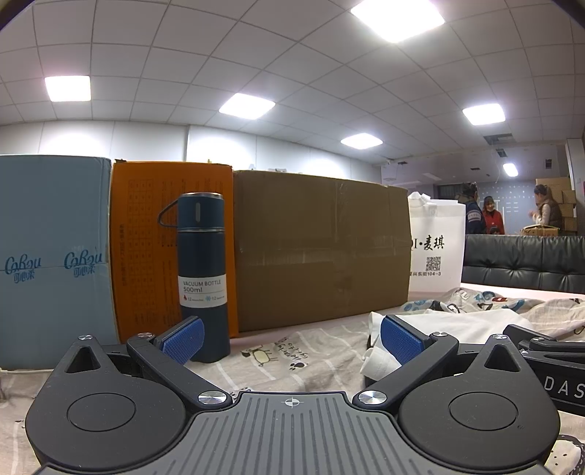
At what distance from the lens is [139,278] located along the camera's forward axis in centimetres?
34.9

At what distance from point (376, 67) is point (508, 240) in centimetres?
208.6

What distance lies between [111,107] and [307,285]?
3630mm

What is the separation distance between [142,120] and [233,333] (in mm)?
3919

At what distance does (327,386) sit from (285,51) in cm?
268.7

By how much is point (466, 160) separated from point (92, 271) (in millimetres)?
5825

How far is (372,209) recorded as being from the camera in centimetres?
55.3

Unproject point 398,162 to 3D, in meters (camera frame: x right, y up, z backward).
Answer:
(2.209, 1.888, -5.293)

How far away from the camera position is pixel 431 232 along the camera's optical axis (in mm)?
669

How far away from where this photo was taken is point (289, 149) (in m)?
4.572

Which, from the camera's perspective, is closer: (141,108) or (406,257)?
(406,257)

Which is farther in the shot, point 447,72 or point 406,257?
point 447,72

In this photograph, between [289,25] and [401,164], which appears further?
[401,164]

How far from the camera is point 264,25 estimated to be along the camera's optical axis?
64.91 inches

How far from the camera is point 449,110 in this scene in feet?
9.435

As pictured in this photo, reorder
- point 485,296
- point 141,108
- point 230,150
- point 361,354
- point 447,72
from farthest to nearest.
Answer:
point 230,150, point 141,108, point 447,72, point 485,296, point 361,354

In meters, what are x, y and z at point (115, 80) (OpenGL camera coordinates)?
(-1.914, 1.835, -2.024)

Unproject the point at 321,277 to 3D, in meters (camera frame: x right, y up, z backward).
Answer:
(0.051, -0.048, -0.507)

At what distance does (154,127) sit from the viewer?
3.227 metres

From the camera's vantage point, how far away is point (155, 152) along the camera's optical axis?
325.0 cm

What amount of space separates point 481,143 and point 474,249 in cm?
363.1

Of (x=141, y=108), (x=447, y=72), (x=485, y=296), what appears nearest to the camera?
(x=485, y=296)

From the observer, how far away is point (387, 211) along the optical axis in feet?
1.869
